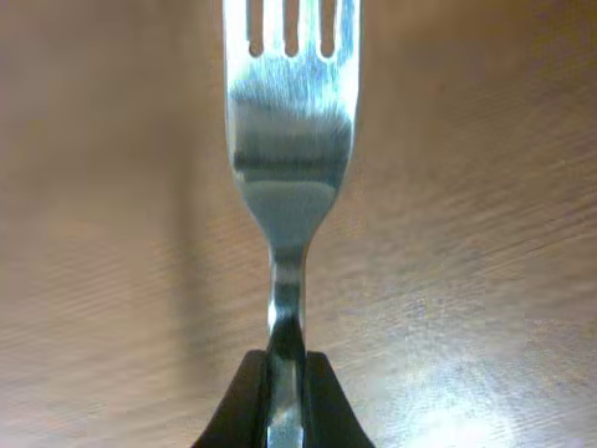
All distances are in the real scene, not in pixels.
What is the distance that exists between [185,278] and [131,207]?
38 millimetres

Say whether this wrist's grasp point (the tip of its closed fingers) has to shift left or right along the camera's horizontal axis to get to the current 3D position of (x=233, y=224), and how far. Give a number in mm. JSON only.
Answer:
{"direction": "left", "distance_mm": 24}

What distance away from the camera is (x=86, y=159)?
167mm

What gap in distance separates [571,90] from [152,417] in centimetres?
22.6

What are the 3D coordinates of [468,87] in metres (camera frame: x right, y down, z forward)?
(0.070, -0.056, 0.169)

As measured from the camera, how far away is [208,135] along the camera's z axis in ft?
0.549

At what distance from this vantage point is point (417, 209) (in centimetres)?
17.1

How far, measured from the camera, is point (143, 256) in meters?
0.170

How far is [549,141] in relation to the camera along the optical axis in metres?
0.171

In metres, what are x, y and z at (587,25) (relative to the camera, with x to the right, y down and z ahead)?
(0.118, -0.081, 0.168)

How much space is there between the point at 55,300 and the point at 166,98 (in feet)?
0.326

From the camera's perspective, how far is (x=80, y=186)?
0.168 metres

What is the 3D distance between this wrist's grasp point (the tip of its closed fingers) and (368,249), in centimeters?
8.7

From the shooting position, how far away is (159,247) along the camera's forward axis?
170mm

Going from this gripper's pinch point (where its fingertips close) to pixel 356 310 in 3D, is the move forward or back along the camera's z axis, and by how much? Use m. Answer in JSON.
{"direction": "forward", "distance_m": 0.079}

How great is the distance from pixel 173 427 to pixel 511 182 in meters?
0.180

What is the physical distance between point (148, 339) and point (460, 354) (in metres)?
0.135

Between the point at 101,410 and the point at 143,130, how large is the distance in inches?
4.88

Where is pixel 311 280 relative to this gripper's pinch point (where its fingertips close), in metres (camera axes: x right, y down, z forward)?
(0.009, -0.010, 0.077)

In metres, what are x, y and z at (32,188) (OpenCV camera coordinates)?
(-0.114, -0.015, 0.167)

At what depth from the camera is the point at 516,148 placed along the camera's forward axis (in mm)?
171

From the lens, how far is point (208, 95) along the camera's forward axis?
166mm
